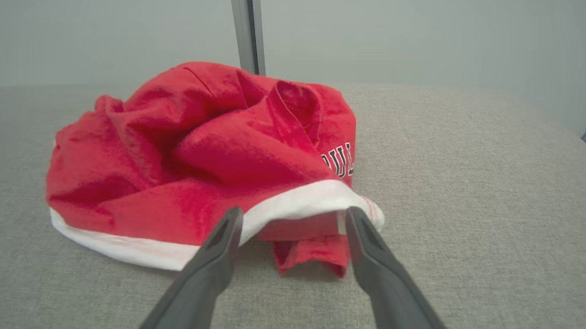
<question>the depth at the garment @ [217, 150]? Roughly is fine.</question>
<answer>~15cm.</answer>
<question>How far are the garment @ [217, 150] and the point at [106, 273] from each other? Roughly is fine.</question>
<answer>~11cm.</answer>
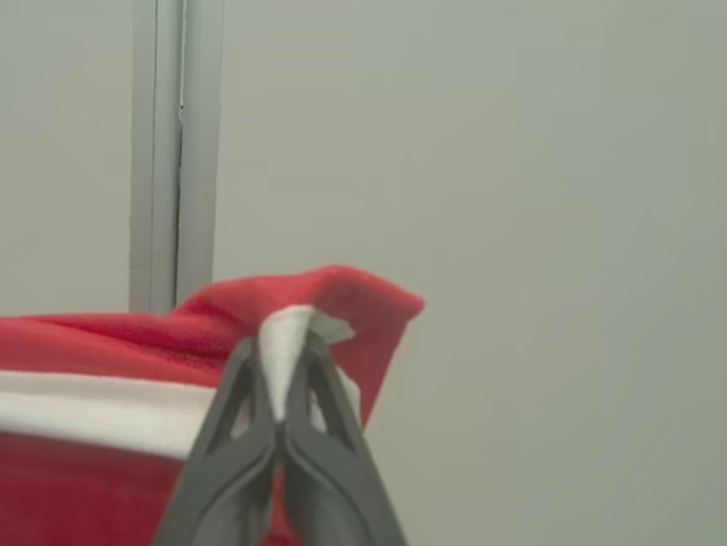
<question>the depth at the point at [400, 126]? Roughly is fine.</question>
<answer>~49cm.</answer>
<question>How far are the point at [480, 414] and the point at [400, 126] from each other? Roughly is fine.</question>
<answer>~23cm.</answer>
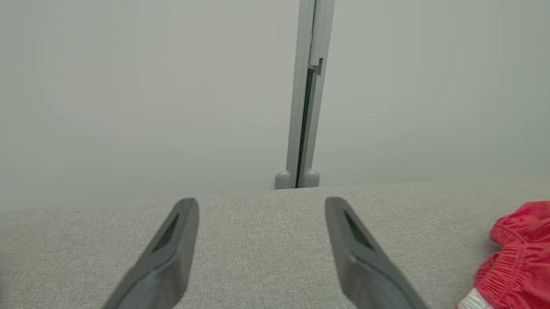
<question>the depth at the post @ [311, 66]? Roughly is fine.</question>
<answer>~71cm.</answer>
<question>How far are the post @ [311, 66] and the point at [264, 15] from each other? Roughly is fine.</question>
<answer>~14cm.</answer>
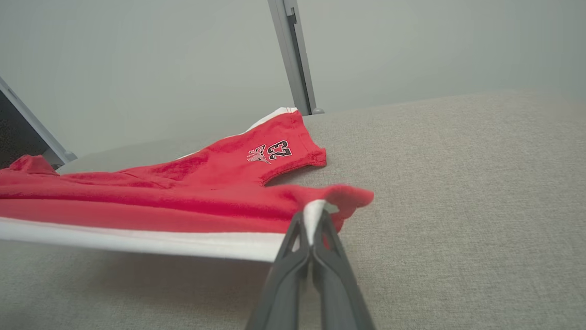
<question>the depth at the point at [508, 228]? Roughly is fine.</question>
<answer>~20cm.</answer>
<question>How far are the point at [492, 301] and the point at [216, 42] from each other? Roughly is fine.</question>
<answer>~80cm.</answer>
